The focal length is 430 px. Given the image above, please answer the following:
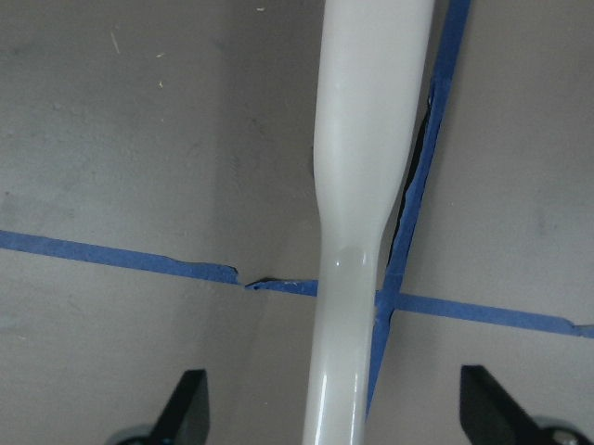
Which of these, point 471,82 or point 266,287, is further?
point 266,287

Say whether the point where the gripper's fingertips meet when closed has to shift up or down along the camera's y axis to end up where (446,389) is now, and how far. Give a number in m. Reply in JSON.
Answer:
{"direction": "down", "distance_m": 0.041}

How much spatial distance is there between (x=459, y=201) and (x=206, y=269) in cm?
13.9

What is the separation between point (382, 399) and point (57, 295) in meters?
0.194

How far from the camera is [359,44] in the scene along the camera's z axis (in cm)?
15.3

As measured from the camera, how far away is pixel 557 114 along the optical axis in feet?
0.701

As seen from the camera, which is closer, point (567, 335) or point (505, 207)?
point (505, 207)

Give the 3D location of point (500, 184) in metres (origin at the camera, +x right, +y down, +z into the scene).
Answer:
(0.105, -0.020, 0.223)

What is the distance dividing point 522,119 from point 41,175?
0.243 m

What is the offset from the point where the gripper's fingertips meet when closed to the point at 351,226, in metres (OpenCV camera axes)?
(0.008, -0.057, 0.006)

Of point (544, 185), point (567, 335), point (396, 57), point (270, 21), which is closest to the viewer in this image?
point (396, 57)

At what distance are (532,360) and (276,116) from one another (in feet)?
0.664

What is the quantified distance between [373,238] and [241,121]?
3.64 inches

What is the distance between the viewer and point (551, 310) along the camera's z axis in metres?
0.242

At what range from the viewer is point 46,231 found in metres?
0.225

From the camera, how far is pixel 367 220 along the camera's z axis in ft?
0.544

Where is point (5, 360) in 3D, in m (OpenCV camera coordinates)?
(-0.167, 0.078, 0.244)

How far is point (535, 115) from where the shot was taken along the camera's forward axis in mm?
214

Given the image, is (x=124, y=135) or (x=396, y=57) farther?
(x=124, y=135)

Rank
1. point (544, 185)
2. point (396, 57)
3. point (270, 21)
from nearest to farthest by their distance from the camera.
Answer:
point (396, 57) → point (270, 21) → point (544, 185)

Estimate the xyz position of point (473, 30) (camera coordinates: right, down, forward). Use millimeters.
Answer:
(83, -92, 203)

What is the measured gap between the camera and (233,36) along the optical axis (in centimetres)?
20.2

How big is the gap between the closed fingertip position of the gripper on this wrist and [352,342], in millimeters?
15

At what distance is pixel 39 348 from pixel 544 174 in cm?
29.0

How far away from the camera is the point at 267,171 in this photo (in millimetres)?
219

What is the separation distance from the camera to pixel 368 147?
0.162 m

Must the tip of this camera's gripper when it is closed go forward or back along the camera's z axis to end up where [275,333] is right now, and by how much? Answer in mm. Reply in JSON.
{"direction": "forward", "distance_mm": 83}
